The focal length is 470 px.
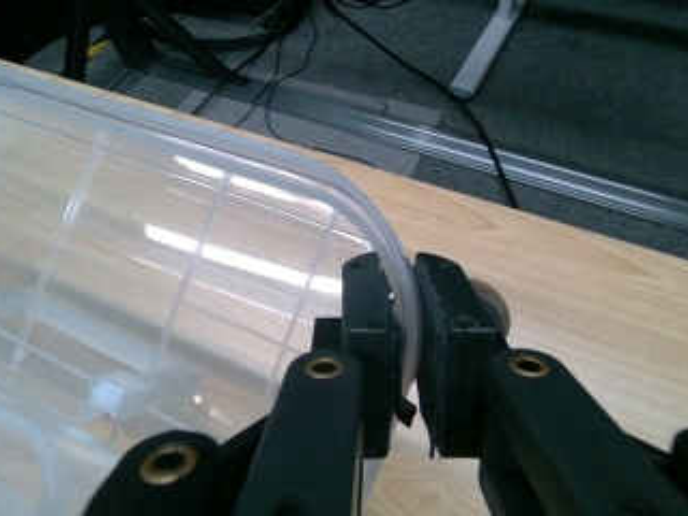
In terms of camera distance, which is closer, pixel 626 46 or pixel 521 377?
pixel 521 377

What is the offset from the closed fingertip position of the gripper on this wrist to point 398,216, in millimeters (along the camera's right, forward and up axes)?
(24, 199, 34)

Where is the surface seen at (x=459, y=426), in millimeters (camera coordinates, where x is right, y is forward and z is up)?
(19, 77, -28)

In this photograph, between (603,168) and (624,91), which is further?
(624,91)

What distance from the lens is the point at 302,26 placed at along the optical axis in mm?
1513

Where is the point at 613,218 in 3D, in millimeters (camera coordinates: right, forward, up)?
(623, 1054, 92)

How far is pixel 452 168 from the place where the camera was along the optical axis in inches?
45.95

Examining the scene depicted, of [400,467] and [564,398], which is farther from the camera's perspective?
[400,467]

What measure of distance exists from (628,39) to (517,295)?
1444 mm

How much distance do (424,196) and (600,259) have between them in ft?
0.38

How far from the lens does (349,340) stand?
77 millimetres

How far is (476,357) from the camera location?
0.246ft

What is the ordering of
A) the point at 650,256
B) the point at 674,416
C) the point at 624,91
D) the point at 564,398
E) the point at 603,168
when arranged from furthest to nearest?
the point at 624,91 > the point at 603,168 > the point at 650,256 > the point at 674,416 > the point at 564,398

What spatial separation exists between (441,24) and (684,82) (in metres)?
0.70

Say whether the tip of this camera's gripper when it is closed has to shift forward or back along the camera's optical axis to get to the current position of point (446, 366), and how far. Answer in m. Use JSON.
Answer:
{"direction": "back", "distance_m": 0.036}

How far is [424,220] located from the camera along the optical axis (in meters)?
0.31

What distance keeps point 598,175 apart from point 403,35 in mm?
734

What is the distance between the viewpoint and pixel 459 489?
0.23m

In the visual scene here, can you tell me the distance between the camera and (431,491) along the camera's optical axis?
0.23 m

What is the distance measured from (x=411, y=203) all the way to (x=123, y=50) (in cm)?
142.2

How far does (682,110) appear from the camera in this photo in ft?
3.85

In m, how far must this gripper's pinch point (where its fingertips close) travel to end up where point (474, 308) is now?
0.03

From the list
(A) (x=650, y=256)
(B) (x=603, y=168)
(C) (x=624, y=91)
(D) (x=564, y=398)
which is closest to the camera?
(D) (x=564, y=398)

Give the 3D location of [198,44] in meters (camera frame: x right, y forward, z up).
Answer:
(-0.411, 1.336, 0.608)

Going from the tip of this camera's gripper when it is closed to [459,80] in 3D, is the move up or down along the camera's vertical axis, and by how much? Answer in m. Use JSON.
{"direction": "up", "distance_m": 0.493}

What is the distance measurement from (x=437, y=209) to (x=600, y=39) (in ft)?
4.54

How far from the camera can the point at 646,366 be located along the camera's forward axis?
0.24 metres
